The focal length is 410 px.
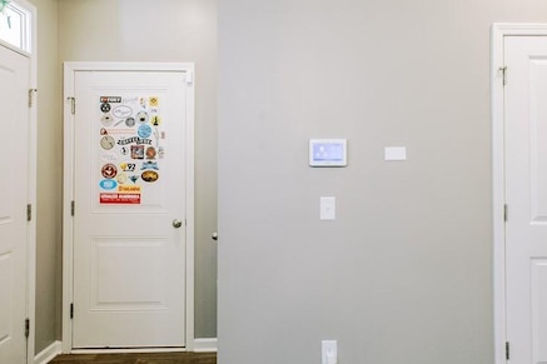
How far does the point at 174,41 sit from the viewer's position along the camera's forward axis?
3.24 meters

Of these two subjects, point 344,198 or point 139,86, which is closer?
point 344,198

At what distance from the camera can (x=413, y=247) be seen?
2.20 m

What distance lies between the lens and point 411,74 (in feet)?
7.31

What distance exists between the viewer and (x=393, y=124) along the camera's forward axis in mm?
2230

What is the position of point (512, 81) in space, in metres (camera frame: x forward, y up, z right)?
(2.18, 0.55, 1.31)

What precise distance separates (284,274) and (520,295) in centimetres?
130

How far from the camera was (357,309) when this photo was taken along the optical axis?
2.20 metres

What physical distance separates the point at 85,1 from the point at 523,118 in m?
3.12

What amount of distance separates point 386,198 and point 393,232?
0.19 meters

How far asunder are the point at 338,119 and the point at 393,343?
4.12 feet

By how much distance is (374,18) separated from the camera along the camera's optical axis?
2.24 meters

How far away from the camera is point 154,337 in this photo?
3201 mm

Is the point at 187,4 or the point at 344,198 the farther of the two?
the point at 187,4

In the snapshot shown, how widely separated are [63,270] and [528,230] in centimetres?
319

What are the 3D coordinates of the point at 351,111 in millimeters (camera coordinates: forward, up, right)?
(2245, 381, 427)

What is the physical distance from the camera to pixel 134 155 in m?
3.22

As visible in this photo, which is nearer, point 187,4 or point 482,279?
point 482,279

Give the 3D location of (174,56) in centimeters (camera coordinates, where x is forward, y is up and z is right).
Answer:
(324, 94, -74)

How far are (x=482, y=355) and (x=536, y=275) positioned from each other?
53cm

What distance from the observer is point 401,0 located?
7.33 ft
